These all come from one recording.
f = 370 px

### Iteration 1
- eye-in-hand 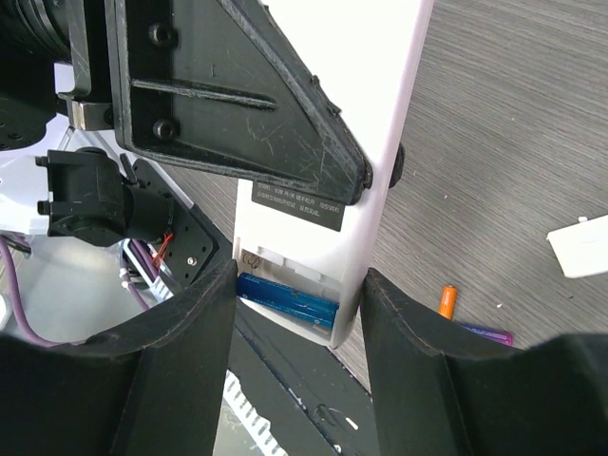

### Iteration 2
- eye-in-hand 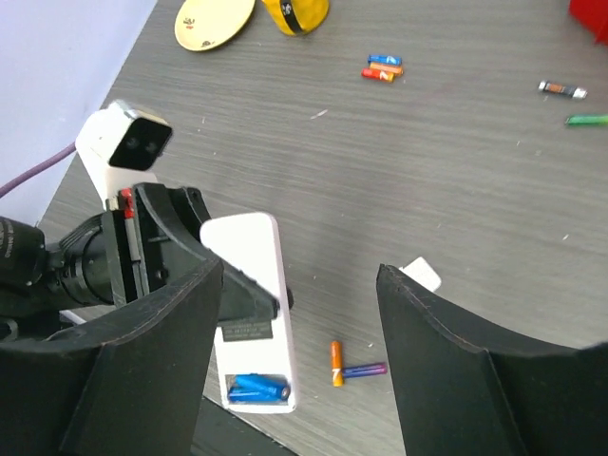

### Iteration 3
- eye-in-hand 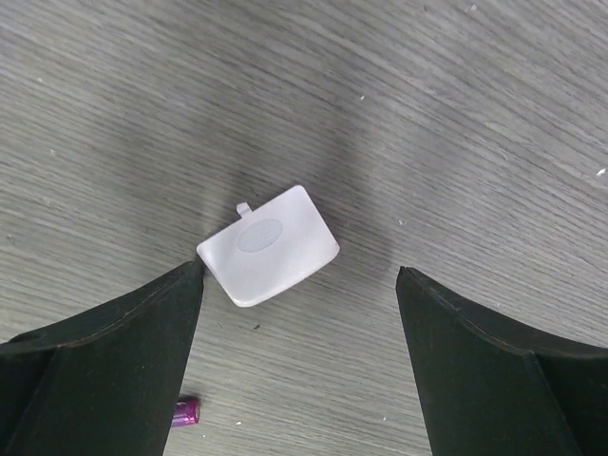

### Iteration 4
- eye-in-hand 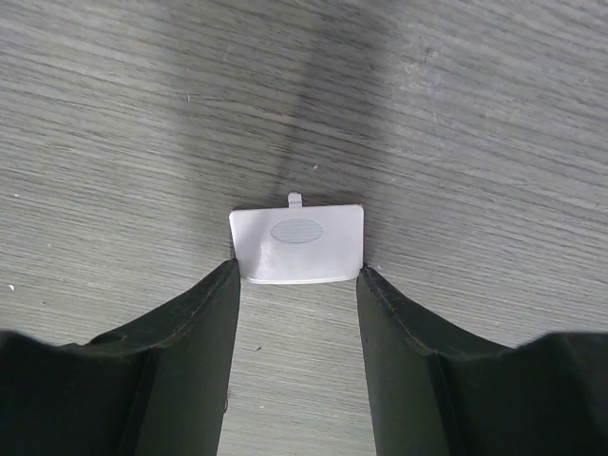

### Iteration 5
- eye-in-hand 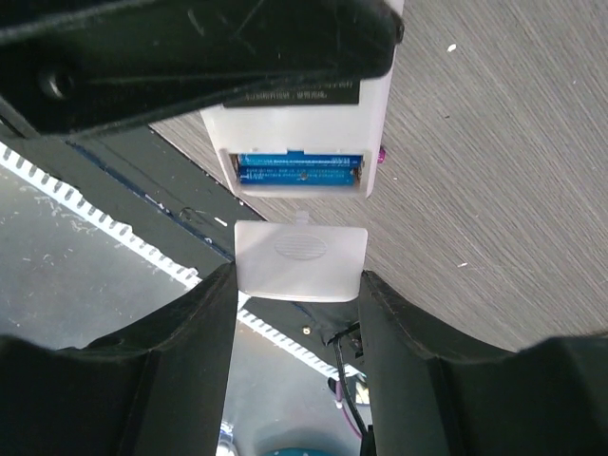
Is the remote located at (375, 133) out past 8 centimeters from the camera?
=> yes
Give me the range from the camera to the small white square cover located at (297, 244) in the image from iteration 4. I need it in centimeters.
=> 14.1 centimeters
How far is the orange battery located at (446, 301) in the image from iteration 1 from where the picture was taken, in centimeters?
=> 28.9 centimeters
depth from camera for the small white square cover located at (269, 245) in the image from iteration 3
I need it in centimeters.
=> 14.6 centimeters
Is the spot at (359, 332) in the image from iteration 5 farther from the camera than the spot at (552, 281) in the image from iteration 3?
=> yes
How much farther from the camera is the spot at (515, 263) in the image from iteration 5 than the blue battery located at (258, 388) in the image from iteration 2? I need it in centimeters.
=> 8.8 centimeters
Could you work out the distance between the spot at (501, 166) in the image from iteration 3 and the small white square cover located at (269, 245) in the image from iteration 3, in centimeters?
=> 10.1 centimeters
